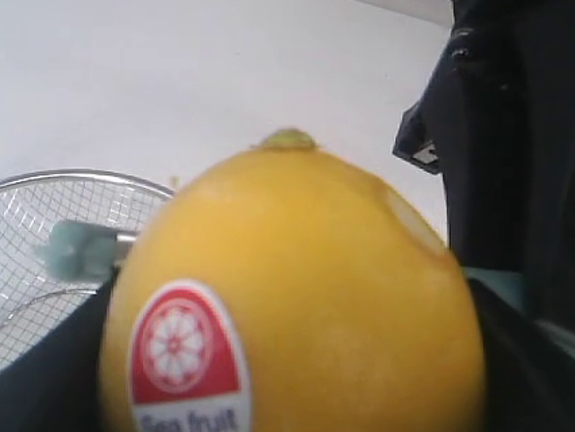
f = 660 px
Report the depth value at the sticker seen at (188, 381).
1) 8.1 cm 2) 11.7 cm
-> 1
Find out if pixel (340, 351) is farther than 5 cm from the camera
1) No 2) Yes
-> 2
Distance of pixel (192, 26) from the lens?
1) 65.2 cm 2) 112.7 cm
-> 1
